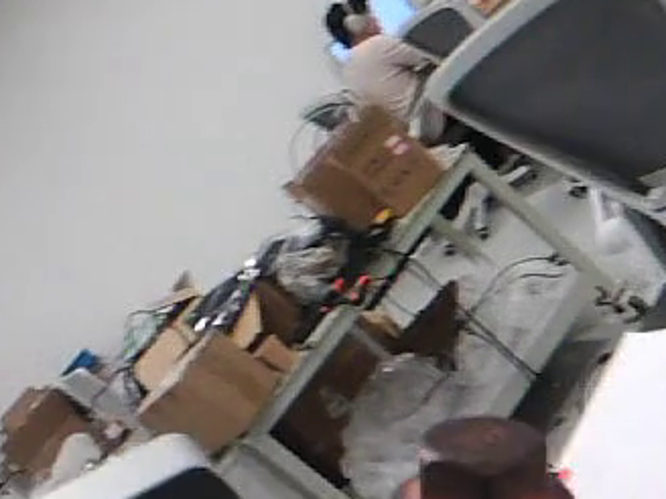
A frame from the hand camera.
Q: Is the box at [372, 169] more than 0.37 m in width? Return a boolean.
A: False
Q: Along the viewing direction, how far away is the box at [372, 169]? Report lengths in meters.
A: Estimated at 2.50 m.
